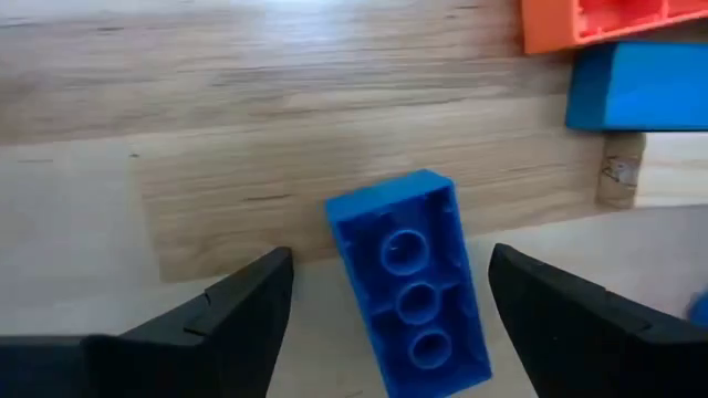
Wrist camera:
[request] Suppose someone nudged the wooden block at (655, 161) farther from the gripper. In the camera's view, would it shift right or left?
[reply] right
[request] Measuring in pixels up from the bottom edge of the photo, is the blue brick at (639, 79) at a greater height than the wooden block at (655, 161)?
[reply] yes
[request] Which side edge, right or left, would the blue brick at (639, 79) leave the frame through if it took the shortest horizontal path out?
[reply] right
